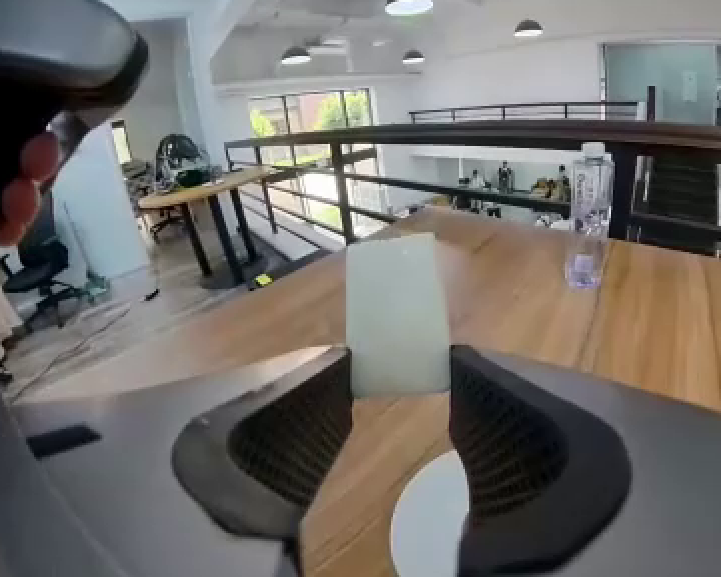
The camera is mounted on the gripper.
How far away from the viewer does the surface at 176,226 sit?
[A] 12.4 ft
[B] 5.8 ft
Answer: A
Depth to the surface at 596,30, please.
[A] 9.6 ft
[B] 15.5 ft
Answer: A
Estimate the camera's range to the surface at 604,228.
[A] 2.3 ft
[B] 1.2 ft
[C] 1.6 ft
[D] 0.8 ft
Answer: B
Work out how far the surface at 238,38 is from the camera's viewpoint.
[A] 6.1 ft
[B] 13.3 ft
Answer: B
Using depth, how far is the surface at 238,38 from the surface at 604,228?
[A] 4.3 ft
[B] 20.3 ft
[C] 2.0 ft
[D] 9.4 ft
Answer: B
